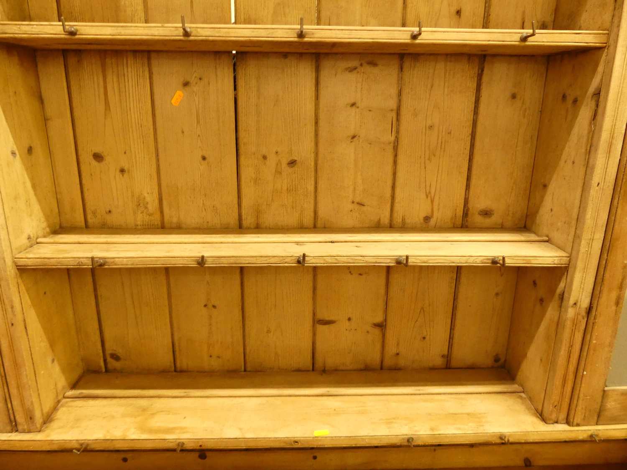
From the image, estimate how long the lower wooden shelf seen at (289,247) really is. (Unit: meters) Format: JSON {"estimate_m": 1.150}
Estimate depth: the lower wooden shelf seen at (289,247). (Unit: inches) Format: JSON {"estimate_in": 48.4}
